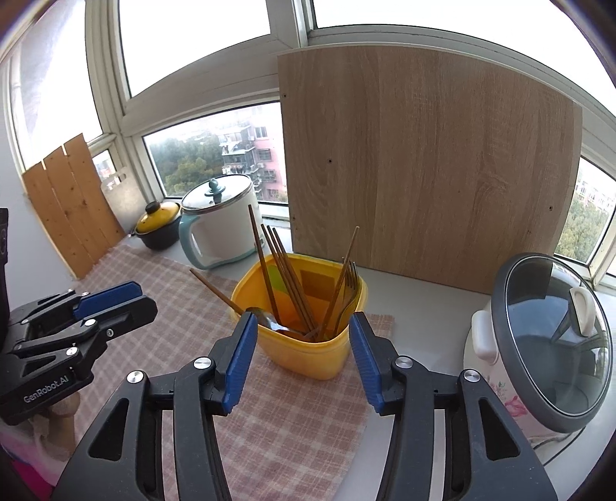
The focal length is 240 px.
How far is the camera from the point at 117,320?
105 mm

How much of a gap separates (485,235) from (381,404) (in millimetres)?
389

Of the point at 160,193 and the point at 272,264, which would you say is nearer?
the point at 272,264

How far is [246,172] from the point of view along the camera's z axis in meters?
0.620

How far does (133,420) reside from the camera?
4.4cm

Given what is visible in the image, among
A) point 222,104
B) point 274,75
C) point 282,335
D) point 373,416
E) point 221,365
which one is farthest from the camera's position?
point 222,104

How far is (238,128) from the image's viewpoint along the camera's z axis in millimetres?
532

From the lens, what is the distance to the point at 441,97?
243 millimetres

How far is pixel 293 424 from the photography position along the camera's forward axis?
26.2 centimetres

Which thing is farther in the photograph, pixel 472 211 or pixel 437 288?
pixel 437 288

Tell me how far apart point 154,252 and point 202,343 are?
0.384 metres

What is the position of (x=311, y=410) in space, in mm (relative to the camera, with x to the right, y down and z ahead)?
(11, 211, 275)

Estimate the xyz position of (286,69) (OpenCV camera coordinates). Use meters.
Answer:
(-0.029, -0.319, 0.313)

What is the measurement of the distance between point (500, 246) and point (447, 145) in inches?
7.87

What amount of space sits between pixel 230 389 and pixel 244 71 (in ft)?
1.677

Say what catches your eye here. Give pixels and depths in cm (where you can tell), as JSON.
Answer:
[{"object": "fork", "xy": [349, 285], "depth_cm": 27.6}, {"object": "cooker", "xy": [547, 355]}]

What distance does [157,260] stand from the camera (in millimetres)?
566

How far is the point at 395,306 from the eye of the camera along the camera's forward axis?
15.31 inches
